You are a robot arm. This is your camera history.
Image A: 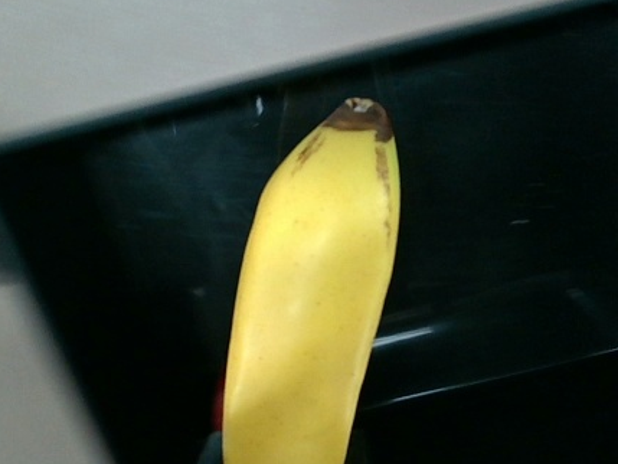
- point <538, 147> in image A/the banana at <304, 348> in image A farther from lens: point <538, 147> in image A
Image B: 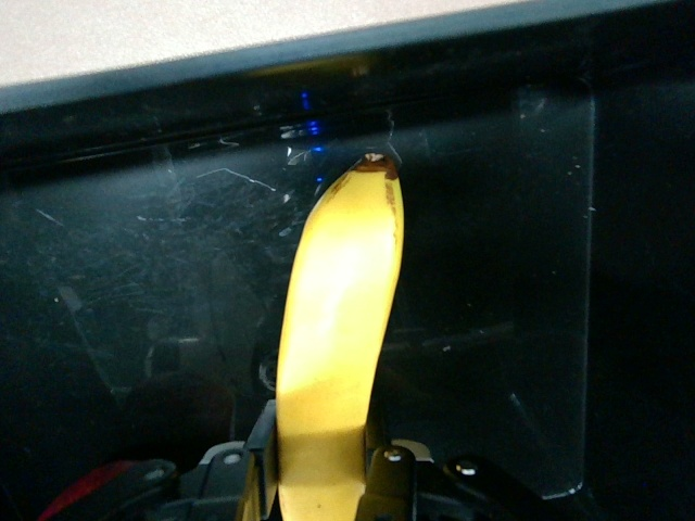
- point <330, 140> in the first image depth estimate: 13 centimeters
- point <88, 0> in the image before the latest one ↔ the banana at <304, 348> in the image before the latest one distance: 24 centimeters
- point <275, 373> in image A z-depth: 13 centimeters
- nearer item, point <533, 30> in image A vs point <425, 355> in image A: point <533, 30> in image A
